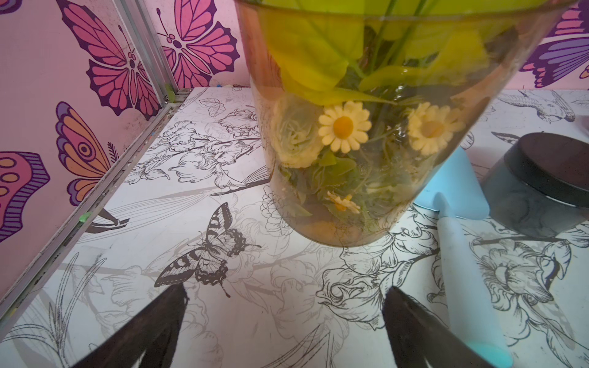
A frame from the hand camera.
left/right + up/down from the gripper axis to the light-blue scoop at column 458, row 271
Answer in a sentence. The gripper should go 5.0 inches right and 1.4 inches down.
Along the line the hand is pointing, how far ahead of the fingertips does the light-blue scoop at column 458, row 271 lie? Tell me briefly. 1.7 inches along the approach axis.
